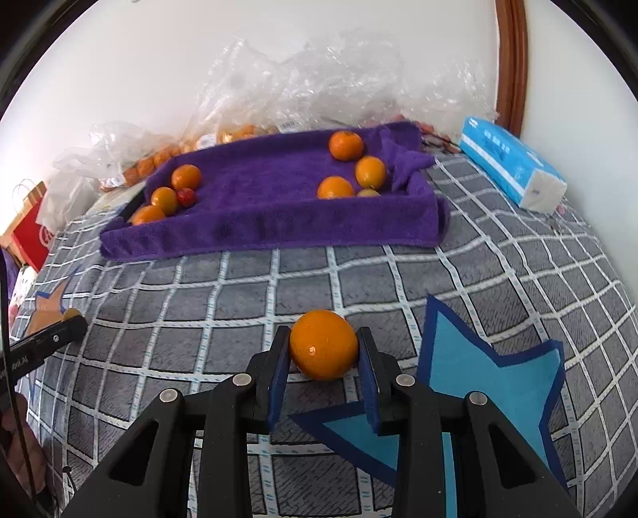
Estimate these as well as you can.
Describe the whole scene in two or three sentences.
A black two-fingered gripper holds an orange fruit above a surface covered with a grey and white checked cloth. Behind it, more orange fruits and a small red one rest on a purple towel, with clear plastic bags and a blue and white pack nearby. Blue star shapes lie on the cloth, and a hand is partly visible at the left edge.

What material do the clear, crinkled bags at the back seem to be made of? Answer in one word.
Plastic

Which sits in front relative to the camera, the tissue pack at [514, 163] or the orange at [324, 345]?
Looks like the orange.

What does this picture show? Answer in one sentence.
It shows a black gripper holding an orange fruit over a checked cloth, with more fruit on a purple towel behind it.

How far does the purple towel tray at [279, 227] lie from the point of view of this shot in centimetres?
The camera is 17.8 centimeters from the purple towel tray at [279, 227].

